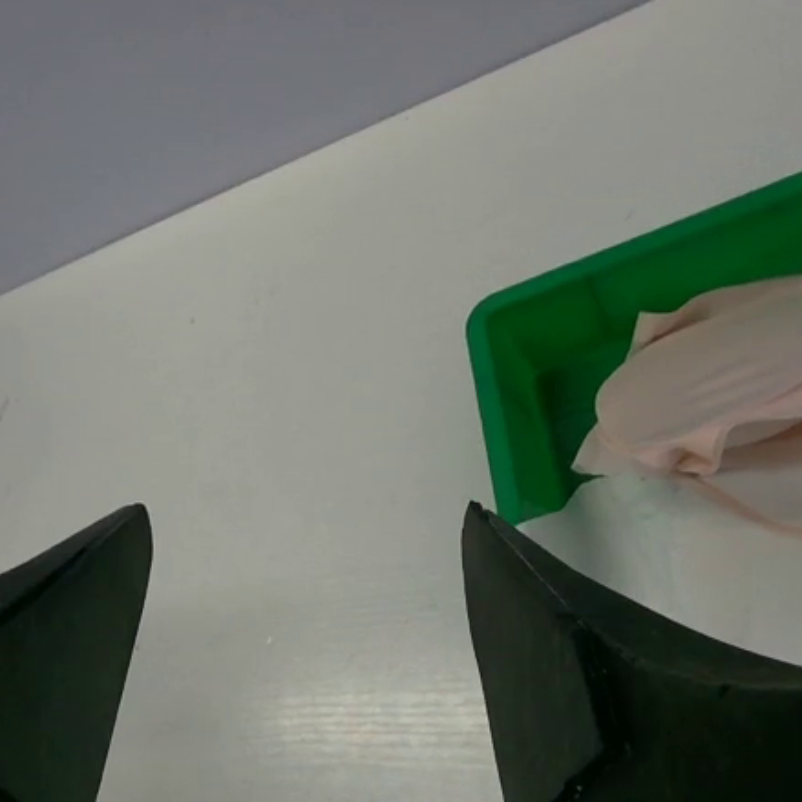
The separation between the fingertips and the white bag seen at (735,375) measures 235 mm.
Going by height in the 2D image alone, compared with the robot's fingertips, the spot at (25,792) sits lower.
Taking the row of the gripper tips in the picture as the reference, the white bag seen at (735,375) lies above it.
